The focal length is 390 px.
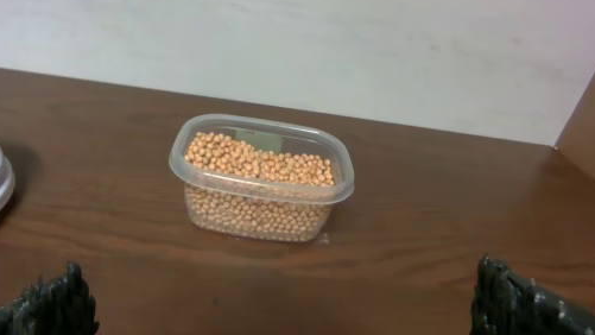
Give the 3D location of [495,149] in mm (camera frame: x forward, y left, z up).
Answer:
(666, -333, 31)

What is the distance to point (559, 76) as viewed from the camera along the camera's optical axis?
0.673 metres

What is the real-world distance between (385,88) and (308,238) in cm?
36.8

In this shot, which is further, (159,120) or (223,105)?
(223,105)

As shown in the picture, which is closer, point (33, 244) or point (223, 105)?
point (33, 244)

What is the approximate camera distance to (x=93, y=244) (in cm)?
30.6

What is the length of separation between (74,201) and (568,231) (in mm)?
554

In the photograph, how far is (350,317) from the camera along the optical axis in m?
0.300

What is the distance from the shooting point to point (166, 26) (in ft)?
1.779

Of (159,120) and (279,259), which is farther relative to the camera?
(159,120)

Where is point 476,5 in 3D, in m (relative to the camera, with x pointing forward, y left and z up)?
(0.592, -0.269, 0.244)

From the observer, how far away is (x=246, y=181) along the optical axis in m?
0.301

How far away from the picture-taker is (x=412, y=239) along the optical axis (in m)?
0.403

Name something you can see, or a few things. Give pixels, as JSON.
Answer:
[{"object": "clear tub", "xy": [345, 187]}, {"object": "beans", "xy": [254, 169]}]

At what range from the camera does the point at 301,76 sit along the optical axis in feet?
1.997

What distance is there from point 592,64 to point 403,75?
0.326m

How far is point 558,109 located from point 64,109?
31.44 inches

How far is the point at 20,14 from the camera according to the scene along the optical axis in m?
0.505
